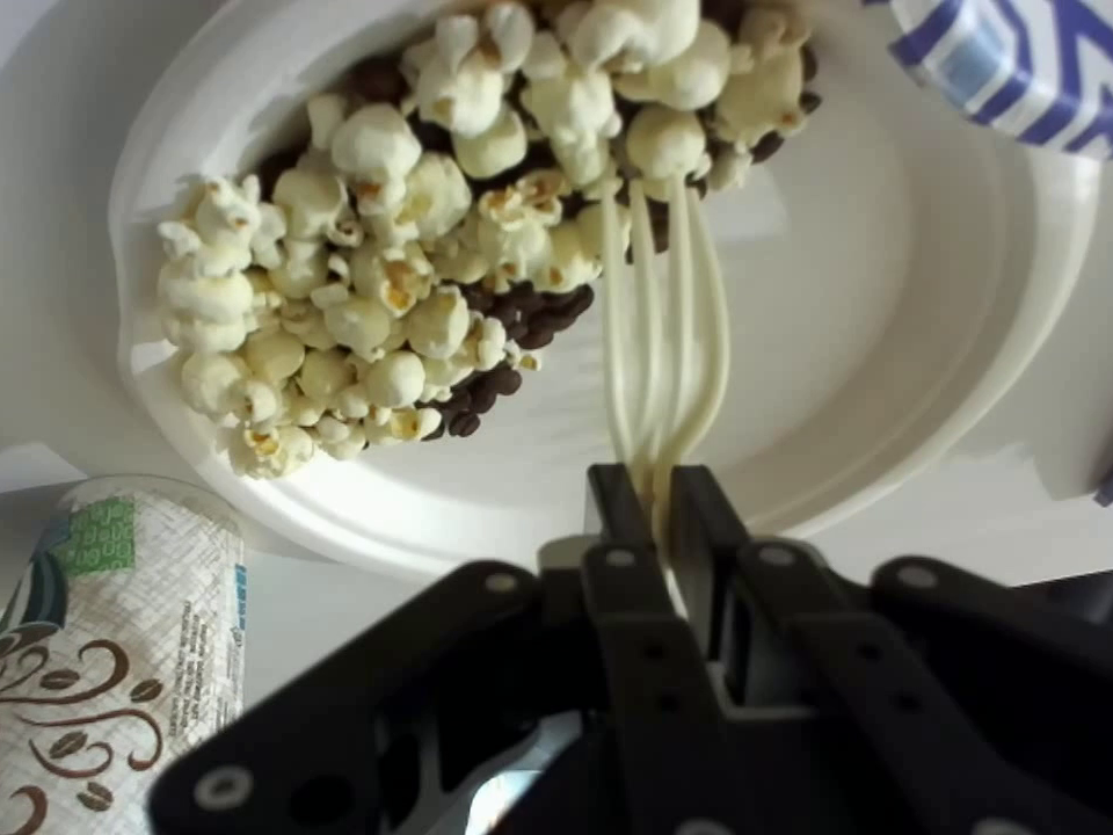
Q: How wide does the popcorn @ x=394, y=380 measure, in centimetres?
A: 1.3 centimetres
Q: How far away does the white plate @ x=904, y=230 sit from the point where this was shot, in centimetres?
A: 19.7 centimetres
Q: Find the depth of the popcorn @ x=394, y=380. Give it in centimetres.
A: 19.3 centimetres
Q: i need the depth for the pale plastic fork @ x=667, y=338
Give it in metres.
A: 0.170 metres
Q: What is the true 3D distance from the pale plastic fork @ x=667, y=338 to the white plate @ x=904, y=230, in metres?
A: 0.071 metres
